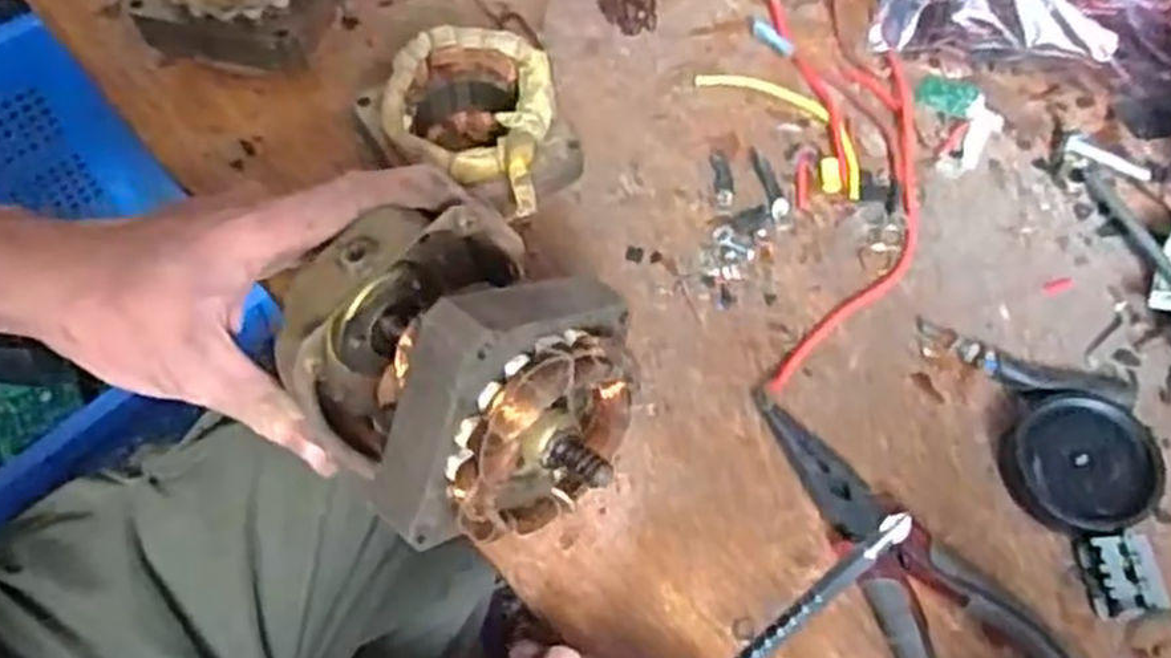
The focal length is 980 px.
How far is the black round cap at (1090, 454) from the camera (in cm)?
36.7
